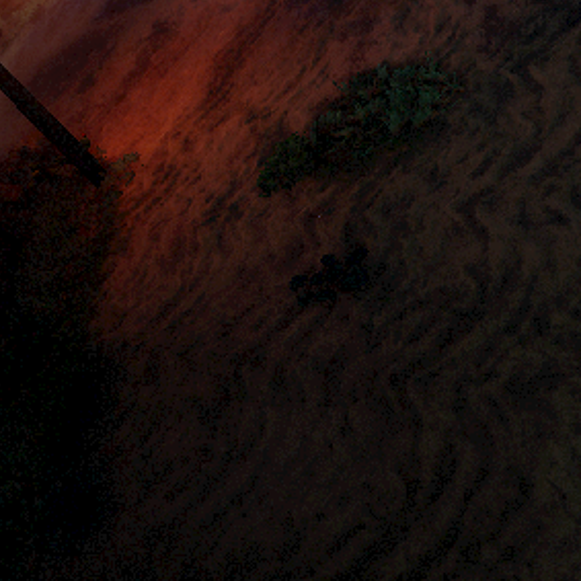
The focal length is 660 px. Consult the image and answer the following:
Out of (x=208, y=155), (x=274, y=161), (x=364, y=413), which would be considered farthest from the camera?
(x=208, y=155)

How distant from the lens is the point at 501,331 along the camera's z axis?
12.6 feet

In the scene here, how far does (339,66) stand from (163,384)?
3652 mm

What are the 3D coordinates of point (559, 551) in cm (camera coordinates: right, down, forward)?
(125, 122, 287)

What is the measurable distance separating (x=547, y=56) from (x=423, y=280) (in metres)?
2.12

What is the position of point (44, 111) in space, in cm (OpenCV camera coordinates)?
(-267, -188, 762)

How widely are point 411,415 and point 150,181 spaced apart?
186 inches

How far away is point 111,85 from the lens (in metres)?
10.2

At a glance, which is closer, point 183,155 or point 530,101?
point 530,101

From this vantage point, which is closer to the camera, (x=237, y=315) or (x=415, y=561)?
(x=415, y=561)

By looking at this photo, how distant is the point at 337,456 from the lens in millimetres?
3878

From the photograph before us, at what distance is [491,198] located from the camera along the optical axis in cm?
455

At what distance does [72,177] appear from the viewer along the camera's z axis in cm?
847

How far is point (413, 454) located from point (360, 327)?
110cm

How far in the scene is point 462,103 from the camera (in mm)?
5353

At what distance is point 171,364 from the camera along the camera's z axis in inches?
210

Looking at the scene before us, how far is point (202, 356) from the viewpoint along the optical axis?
17.0ft

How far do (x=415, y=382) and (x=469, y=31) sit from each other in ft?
11.5

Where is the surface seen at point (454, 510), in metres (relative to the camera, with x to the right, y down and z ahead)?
(0.86, 1.15, 3.28)

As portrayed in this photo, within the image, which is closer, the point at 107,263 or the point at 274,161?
the point at 274,161

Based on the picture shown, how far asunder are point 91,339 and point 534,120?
421cm

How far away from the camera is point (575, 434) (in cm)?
319

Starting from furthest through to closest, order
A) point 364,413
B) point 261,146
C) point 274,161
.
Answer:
point 261,146
point 274,161
point 364,413
